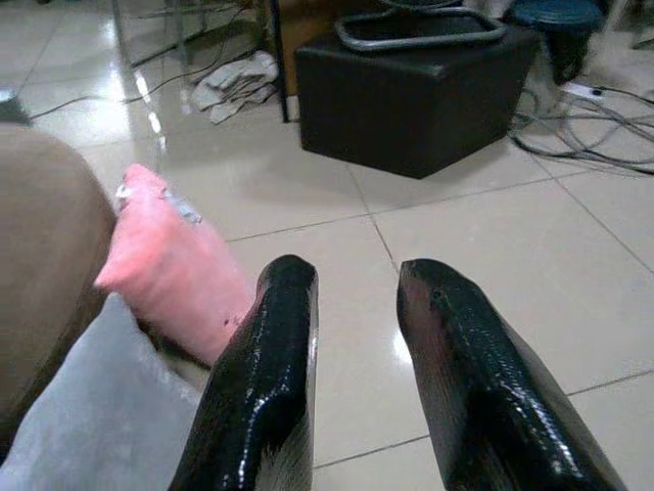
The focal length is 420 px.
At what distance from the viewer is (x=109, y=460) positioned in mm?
397

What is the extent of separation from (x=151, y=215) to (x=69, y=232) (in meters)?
0.10

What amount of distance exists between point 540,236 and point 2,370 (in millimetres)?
975

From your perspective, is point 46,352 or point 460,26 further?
point 460,26

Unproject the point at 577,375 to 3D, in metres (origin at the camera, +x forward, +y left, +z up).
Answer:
(0.735, -0.447, -0.238)

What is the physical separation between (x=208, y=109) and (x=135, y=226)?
94.1 centimetres

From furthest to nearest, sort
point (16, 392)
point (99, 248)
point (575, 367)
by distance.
point (575, 367), point (99, 248), point (16, 392)

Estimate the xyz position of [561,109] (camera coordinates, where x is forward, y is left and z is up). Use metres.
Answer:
(1.269, -0.722, 0.409)

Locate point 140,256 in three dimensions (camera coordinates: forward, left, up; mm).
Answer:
(520, 236, -18)

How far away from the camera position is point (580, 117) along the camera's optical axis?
124.9cm

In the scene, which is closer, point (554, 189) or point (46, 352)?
point (46, 352)

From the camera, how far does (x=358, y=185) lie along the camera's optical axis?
1.08 metres

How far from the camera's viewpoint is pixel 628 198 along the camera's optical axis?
1009 millimetres

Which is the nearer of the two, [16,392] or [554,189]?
[16,392]

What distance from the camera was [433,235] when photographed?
95.4 cm

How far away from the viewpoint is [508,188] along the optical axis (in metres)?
1.05

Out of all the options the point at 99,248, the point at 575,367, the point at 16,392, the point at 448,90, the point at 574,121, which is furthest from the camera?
the point at 574,121

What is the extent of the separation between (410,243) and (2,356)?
0.74 meters

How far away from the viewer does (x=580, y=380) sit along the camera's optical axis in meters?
0.73

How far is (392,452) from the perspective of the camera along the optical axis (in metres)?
0.67

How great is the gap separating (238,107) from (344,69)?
0.53m

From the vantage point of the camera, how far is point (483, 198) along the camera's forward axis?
102.9 centimetres

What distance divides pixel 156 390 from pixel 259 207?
24.67 inches
